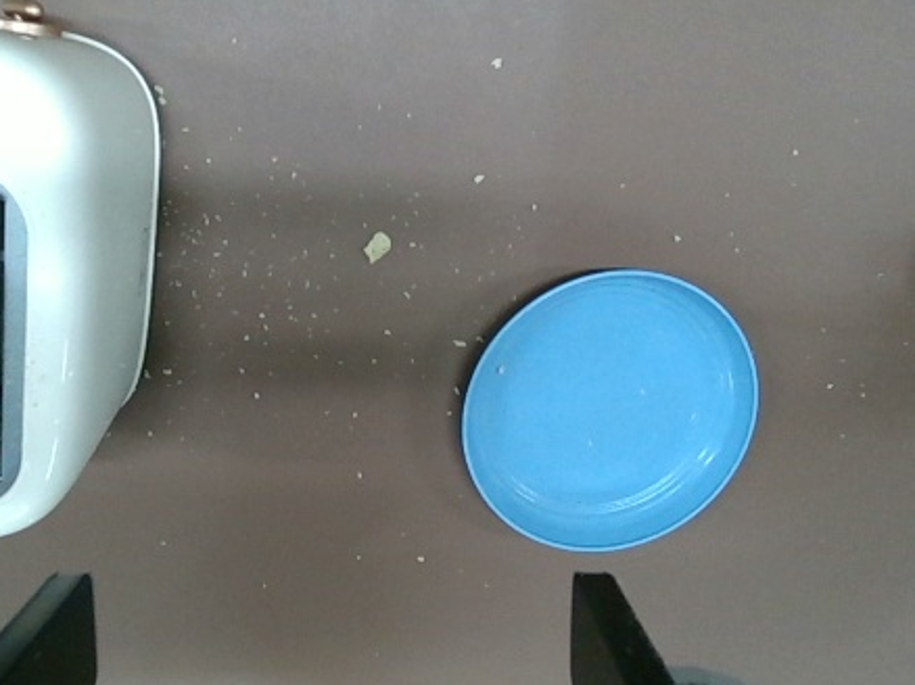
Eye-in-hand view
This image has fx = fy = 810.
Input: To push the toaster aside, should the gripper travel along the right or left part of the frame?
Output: left
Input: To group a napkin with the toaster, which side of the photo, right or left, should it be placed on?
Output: left
